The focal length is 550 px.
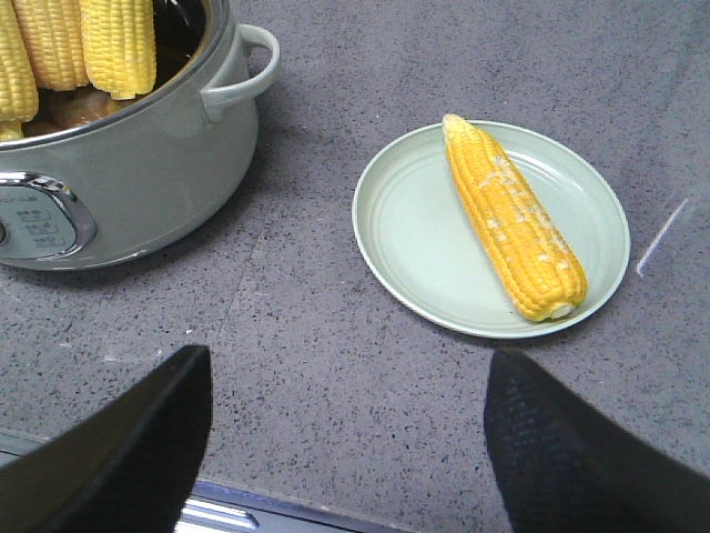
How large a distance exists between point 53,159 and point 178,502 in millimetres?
253

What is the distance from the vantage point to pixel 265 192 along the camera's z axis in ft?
1.46

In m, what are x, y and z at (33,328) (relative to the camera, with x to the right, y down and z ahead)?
(-0.217, 0.052, 0.373)

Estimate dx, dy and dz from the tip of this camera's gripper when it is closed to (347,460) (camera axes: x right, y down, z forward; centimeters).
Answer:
(-0.5, 9.4, 20.6)

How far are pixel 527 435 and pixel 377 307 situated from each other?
0.941 ft

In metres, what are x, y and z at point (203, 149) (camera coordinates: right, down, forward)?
(-0.098, -0.065, 0.354)

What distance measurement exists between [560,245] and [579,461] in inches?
11.63

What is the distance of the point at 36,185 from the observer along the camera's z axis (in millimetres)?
299

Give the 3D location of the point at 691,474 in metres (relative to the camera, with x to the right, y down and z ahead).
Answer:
(0.045, 0.030, 0.074)

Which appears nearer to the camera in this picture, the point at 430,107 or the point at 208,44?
the point at 208,44

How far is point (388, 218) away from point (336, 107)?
14.5cm

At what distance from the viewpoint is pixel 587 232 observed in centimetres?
40.5

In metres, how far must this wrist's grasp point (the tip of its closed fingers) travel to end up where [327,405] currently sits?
0.23

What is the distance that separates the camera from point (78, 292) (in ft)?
1.27

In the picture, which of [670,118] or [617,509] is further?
[670,118]

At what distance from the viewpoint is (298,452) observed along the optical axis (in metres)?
0.33

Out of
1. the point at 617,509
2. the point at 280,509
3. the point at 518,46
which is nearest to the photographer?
the point at 617,509

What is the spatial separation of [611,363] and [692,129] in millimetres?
259

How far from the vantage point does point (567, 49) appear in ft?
1.83

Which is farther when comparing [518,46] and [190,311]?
[518,46]

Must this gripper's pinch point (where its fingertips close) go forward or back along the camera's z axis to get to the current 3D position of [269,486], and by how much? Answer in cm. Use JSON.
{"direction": "forward", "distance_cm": 19.7}

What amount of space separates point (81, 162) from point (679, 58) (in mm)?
552

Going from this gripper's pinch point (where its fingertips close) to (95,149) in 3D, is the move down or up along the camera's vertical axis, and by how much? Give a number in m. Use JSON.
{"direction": "up", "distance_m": 0.085}

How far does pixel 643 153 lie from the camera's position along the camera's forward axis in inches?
18.67

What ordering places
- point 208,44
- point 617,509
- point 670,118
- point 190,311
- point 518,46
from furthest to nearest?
point 518,46 > point 670,118 > point 190,311 > point 208,44 > point 617,509

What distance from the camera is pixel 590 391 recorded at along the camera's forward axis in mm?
352

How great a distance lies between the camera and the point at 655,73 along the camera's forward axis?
0.54 metres
